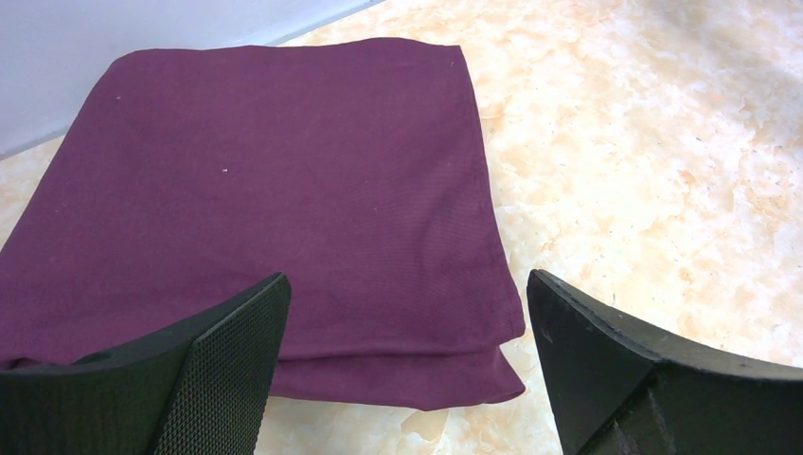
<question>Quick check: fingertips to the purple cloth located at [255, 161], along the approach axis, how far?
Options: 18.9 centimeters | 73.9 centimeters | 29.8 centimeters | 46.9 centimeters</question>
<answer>18.9 centimeters</answer>
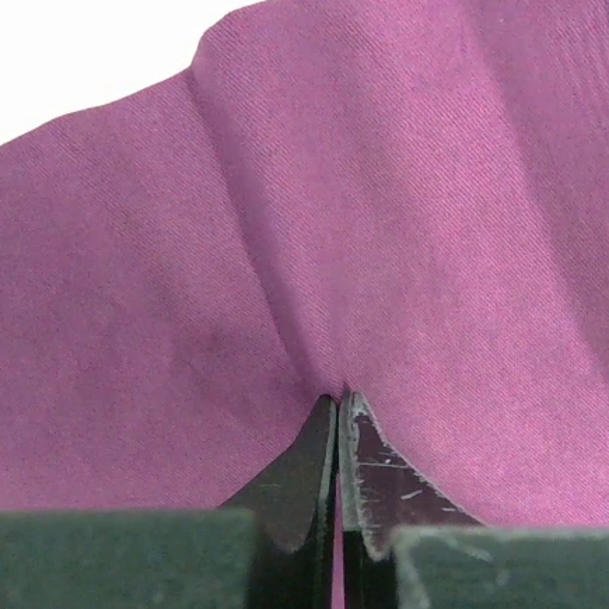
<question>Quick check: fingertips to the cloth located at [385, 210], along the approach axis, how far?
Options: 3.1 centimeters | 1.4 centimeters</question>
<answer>3.1 centimeters</answer>
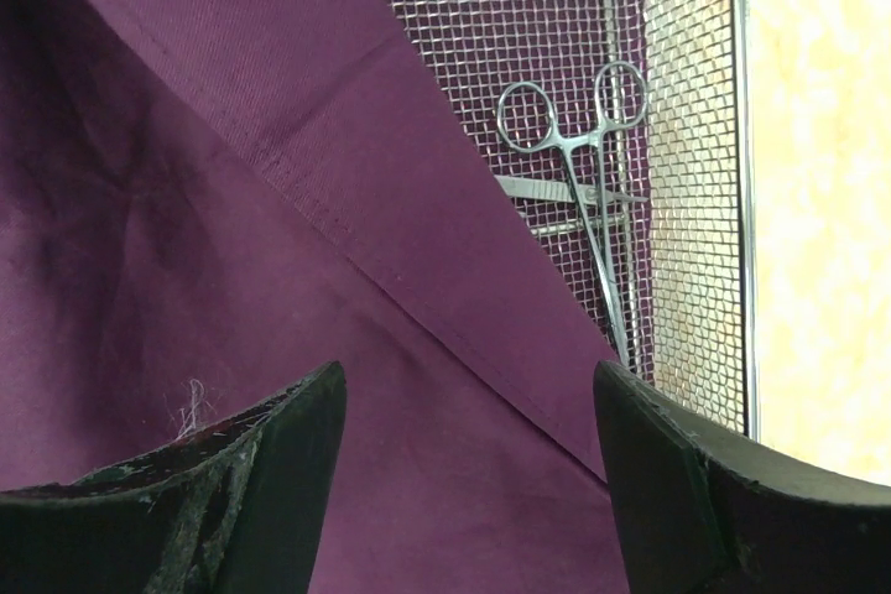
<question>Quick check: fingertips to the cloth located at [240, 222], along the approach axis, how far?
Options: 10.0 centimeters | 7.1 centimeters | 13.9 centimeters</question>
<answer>7.1 centimeters</answer>
